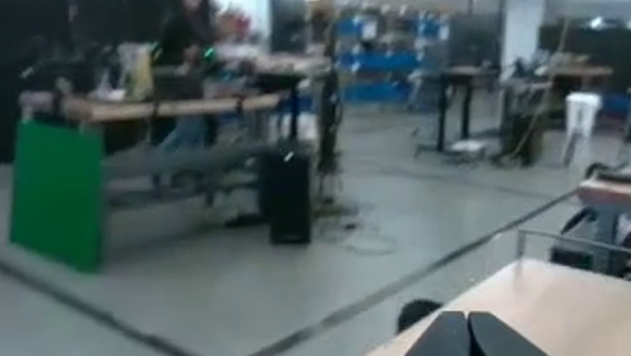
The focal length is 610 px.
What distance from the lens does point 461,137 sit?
563.9cm

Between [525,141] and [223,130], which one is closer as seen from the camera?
[223,130]

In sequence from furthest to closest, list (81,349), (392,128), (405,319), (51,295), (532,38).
(392,128) > (532,38) > (51,295) > (81,349) > (405,319)

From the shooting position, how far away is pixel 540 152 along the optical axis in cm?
533.6

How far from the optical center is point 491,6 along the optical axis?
17.453 feet

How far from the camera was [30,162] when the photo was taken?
3557mm

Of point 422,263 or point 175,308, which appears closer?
point 175,308

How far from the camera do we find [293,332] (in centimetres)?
263.9

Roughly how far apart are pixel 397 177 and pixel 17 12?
306.8 cm

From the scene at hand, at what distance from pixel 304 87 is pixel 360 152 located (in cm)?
198.4

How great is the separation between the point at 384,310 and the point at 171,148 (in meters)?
1.680

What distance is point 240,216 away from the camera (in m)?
4.152

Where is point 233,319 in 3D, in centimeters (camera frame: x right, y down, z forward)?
(-36.0, 63.8, 277.5)

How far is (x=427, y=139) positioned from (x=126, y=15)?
274.9cm

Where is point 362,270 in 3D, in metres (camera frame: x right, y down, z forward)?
(0.270, 0.523, 3.397)

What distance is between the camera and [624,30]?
4.810m

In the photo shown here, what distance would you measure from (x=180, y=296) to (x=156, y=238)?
36.98 inches

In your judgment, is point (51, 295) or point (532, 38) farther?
point (532, 38)

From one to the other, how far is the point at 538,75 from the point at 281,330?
3.682 m

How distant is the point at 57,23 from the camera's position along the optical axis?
4567mm

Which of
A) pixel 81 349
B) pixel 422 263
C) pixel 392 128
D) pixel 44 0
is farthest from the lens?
pixel 392 128

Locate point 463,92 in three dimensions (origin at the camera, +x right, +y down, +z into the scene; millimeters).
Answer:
(1378, -789, 5569)

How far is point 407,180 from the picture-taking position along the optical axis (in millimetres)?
5435
